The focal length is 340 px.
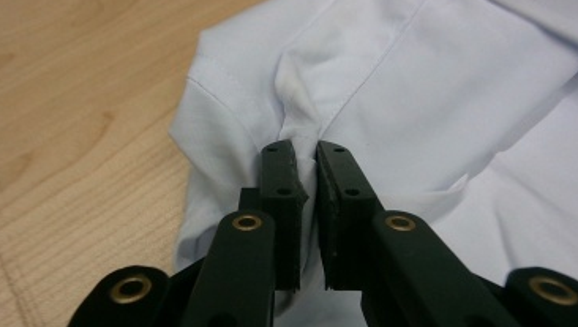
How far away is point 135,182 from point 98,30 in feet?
0.285

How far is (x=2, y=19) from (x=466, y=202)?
0.218 meters

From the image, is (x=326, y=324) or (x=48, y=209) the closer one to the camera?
(x=326, y=324)

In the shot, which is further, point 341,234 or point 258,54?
point 258,54

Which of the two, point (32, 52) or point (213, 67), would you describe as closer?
point (213, 67)

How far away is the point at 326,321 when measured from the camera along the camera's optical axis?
3.49 inches

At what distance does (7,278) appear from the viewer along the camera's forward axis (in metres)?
0.105

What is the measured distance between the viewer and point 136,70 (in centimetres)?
14.9

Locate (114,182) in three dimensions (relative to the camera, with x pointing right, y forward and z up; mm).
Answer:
(-64, 123, -7)

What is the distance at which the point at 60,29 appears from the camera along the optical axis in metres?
0.160

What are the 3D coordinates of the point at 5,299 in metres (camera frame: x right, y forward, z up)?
(-0.088, 0.102, -0.042)

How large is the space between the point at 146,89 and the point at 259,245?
0.351 feet

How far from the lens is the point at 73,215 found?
0.116 m

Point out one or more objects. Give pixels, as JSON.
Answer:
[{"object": "shirt", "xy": [414, 81]}]

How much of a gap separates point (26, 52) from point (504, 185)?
200 millimetres

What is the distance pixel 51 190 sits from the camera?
0.120m

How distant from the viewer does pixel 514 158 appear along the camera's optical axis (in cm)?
11.2

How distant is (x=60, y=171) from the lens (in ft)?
0.406
